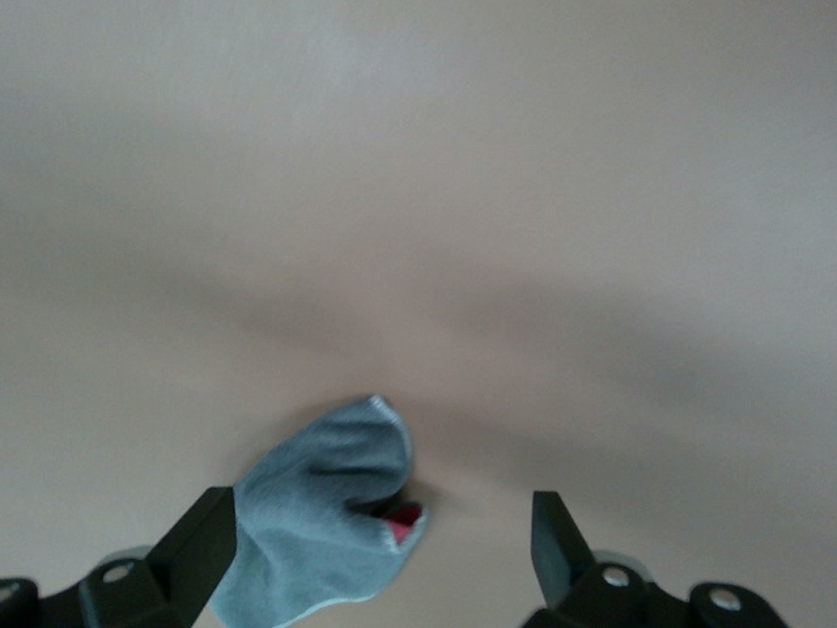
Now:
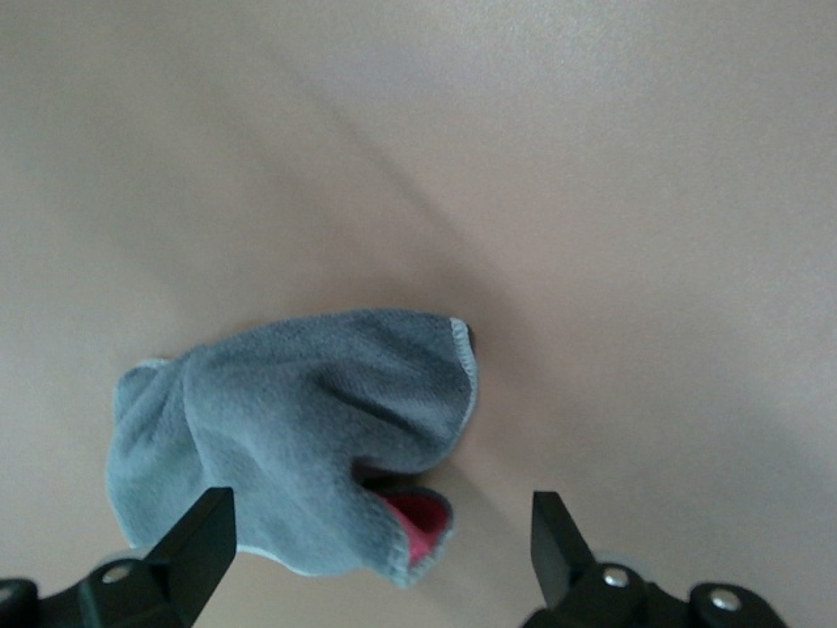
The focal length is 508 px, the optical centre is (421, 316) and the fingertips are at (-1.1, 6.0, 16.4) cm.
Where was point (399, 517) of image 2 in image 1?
[386, 521]
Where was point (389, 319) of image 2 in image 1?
[335, 416]
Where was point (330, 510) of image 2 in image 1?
[341, 531]
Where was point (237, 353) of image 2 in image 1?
[258, 478]
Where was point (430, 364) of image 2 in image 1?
[370, 429]
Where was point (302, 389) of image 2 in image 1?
[303, 478]
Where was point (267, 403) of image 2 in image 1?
[288, 495]
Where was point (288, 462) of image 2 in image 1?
[311, 520]
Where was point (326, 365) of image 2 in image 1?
[311, 459]
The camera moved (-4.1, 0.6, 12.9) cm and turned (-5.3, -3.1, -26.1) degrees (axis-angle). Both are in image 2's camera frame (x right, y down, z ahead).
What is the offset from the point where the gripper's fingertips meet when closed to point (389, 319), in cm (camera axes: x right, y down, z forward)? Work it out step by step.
Same point in image 1: (335, 416)
Lens distortion: small
Without the rotation = (335, 416) rotated by (5.3, 3.1, 26.1) degrees = (339, 328)
Parallax in x = 339 − 389 = -50 px
Pixels from centre = 339 − 421 = -82 px
Depth = (focal length × move right − pixels from centre × move ahead) ÷ parallax = (508 × (-4.1) − (-82) × 12.9) ÷ (-50) = (-2082.8 − (-1057.8)) ÷ (-50) = -1025 ÷ (-50) = 20.5 cm
Right of the camera = (x − centre x) × depth ÷ focal length = (389 − 421) × 20.5 ÷ 508 = -1.3 cm
Down from the camera = (y − centre y) × depth ÷ focal length = (319 − 316) × 20.5 ÷ 508 = 0.1 cm
Offset = (right, down, depth) − fingertips = (-1.3, 0.1, 20.5) − (-1.1, 6.0, 16.4) = (-0.2, -5.9, 4.1) cm
Would closing now pinch that exact spot? no
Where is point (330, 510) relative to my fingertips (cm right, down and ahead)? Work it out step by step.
Same point in image 1: (341, 531)
Lens distortion: small
Without the rotation = (341, 531) rotated by (5.3, 3.1, 26.1) degrees = (298, 429)
Parallax in y = 429 − 510 = -81 px
Pixels from centre = 429 − 316 = 113 px
Depth = (focal length × move down − pixels from centre × move ahead) ÷ parallax = (508 × 0.6 − 113 × 12.9) ÷ (-81) = (304.8 − 1457.7) ÷ (-81) = -1152.9 ÷ (-81) = 14.2 cm
Right of the camera = (x − centre x) × depth ÷ focal length = (330 − 421) × 14.2 ÷ 508 = -2.5 cm
Down from the camera = (y − centre y) × depth ÷ focal length = (510 − 316) × 14.2 ÷ 508 = 5.4 cm
Offset = (right, down, depth) − fingertips = (-2.5, 5.4, 14.2) − (-1.1, 6.0, 16.4) = (-1.4, -0.6, -2.2) cm
Would closing now pinch that exact spot? yes
